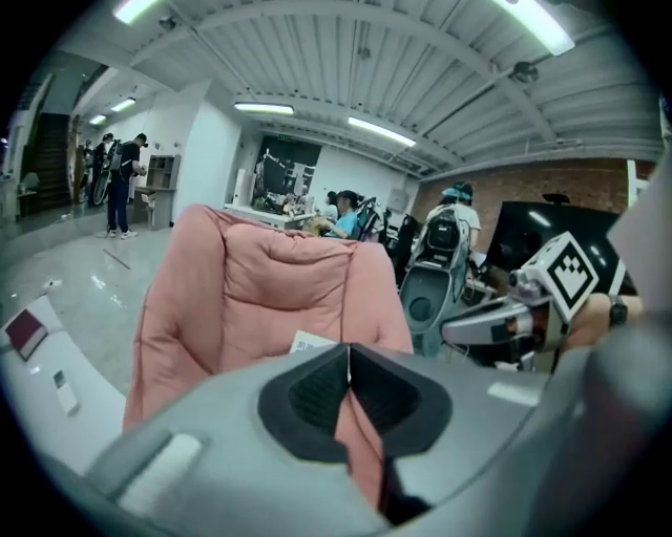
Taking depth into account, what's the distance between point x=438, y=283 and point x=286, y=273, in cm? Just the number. 94.8
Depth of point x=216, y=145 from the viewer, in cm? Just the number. 225.4
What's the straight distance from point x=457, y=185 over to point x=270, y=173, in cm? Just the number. 180.6
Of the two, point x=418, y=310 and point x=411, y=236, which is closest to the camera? point x=418, y=310
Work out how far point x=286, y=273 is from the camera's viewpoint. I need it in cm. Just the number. 40.3
